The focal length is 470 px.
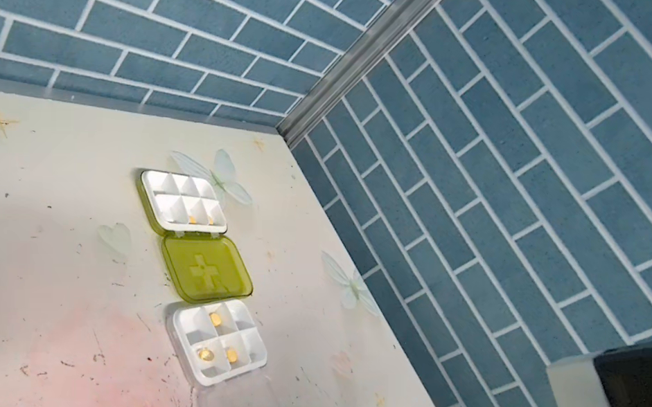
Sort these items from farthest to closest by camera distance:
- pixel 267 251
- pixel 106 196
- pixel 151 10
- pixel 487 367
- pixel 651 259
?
1. pixel 487 367
2. pixel 651 259
3. pixel 267 251
4. pixel 151 10
5. pixel 106 196

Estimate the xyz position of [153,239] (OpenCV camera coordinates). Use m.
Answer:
(-0.165, 0.032, 0.418)

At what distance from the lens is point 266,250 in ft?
1.82

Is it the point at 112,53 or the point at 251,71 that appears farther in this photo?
the point at 251,71

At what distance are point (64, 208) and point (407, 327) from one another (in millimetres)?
542

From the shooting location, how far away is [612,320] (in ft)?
2.07

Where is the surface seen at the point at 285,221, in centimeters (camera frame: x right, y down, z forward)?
(-5.8, 2.4, 62.5)

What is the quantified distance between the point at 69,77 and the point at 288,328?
0.35 m

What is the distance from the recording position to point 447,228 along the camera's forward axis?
0.72 m

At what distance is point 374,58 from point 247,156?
25.1 cm

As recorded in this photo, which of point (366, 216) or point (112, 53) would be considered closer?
point (112, 53)

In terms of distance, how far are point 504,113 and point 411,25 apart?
175 millimetres

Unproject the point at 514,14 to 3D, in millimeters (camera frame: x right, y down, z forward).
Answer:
(219, -213, 684)

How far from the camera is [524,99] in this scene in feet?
2.23

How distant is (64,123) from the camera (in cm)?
41.2

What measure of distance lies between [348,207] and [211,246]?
13.95 inches

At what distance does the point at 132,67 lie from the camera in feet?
1.68

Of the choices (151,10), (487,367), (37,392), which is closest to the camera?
(37,392)

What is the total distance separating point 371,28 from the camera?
0.74m

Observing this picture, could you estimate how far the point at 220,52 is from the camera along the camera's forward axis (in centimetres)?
58.5

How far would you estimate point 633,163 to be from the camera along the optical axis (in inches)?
24.67

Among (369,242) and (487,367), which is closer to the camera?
(487,367)

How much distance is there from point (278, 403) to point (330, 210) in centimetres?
41.0
